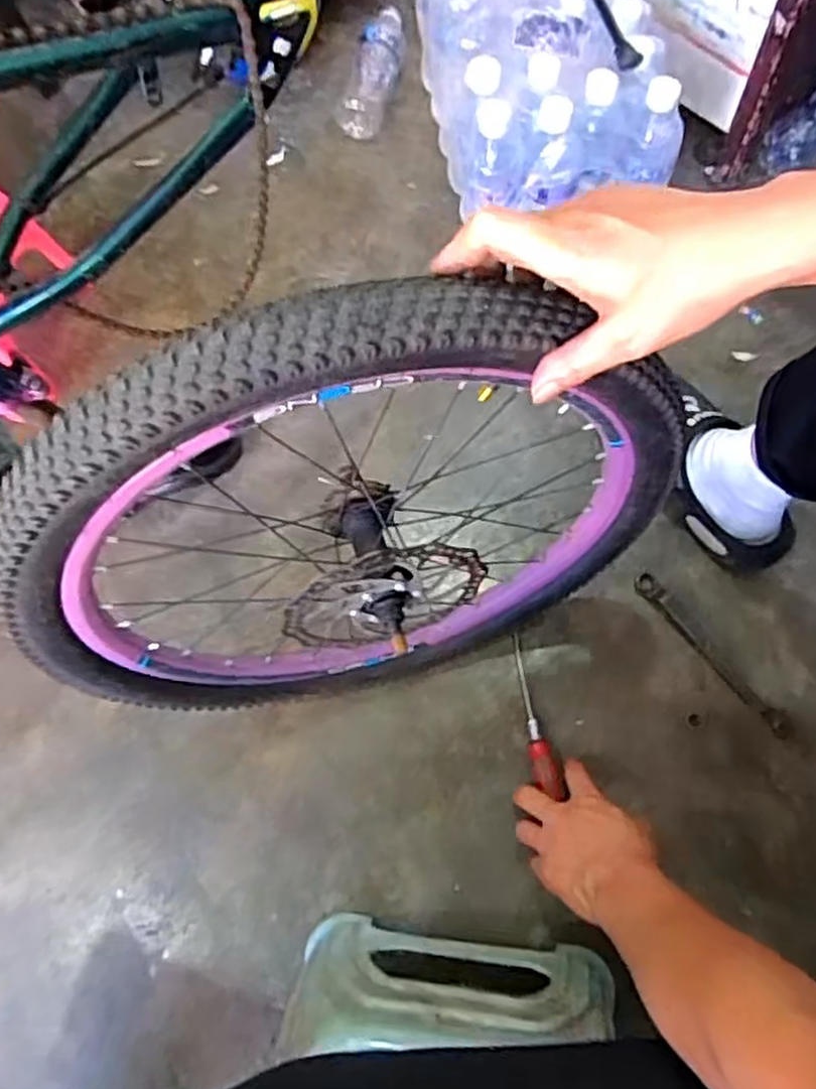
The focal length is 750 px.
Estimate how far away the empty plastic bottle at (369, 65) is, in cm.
104.7
